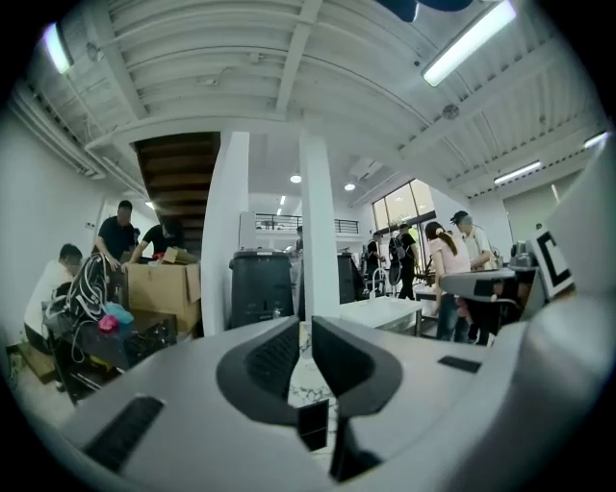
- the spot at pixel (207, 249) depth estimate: 1019 millimeters
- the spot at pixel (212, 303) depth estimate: 966 millimeters
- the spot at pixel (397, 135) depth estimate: 1568 millimeters
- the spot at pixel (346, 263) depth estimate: 1561 millimeters
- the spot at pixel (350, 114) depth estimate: 1341 millimeters
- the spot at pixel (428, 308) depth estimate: 1323 millimeters
